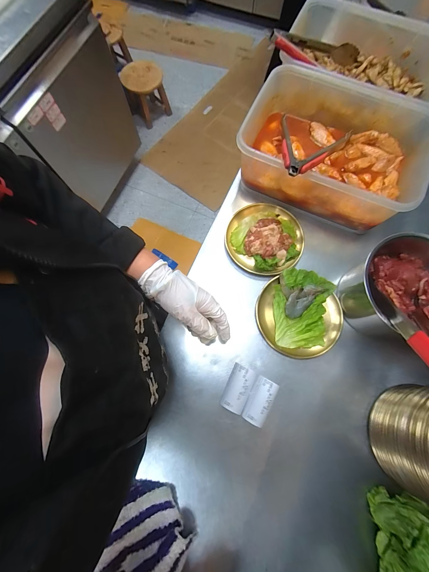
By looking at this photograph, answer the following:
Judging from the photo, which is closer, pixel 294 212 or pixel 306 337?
pixel 306 337

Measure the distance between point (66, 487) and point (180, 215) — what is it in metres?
1.41

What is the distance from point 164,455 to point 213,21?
2.45m

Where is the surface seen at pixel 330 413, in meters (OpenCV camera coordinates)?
(0.209, 0.230, 0.441)

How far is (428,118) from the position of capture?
48.1 centimetres

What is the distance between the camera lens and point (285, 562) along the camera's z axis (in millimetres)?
381

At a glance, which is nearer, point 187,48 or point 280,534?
point 280,534

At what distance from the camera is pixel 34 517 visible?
13.3cm

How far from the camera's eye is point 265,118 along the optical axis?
552 mm

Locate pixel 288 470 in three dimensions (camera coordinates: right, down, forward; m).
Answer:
(0.125, 0.312, 0.413)

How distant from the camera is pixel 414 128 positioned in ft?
1.66

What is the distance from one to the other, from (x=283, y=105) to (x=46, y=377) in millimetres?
674

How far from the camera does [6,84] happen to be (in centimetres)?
70.5

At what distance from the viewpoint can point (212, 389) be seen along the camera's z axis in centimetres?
45.4

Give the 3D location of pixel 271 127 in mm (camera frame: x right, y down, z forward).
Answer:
(133, -370, 570)

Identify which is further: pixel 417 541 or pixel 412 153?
pixel 412 153

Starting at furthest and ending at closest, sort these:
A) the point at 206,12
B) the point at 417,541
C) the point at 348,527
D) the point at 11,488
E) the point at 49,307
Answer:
the point at 206,12 → the point at 348,527 → the point at 417,541 → the point at 49,307 → the point at 11,488

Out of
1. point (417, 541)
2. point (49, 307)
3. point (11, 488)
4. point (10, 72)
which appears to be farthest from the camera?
point (10, 72)

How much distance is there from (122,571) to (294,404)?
0.36 meters

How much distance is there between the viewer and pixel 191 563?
0.39 meters

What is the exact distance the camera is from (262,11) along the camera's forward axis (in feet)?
5.16

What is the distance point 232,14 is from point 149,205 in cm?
144.3

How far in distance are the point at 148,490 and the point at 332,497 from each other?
1.007 ft
